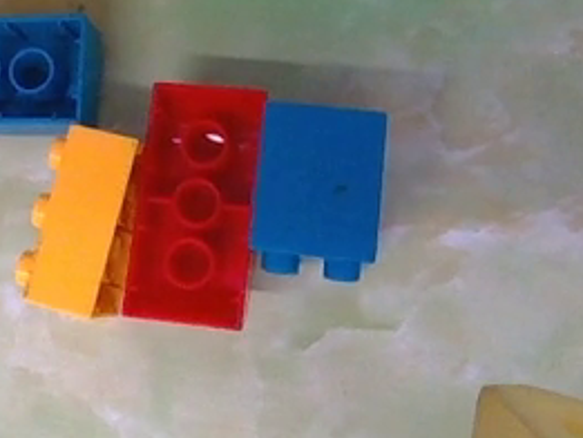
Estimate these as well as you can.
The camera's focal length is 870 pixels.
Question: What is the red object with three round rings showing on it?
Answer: It is a red toy building brick with its hollow underside showing.

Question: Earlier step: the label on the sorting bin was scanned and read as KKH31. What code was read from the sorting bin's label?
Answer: The code read from the sorting bin's label was KKH31.

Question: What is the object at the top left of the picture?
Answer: It is a blue toy building brick, partly cut off by the edge of the picture.

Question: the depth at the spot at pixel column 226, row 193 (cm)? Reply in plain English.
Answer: Roughly 23.8 cm from the viewpoint.

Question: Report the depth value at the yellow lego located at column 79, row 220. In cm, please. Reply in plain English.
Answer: The depth is 22.5 cm.

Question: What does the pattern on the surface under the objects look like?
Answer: Pale, marble-like mottling

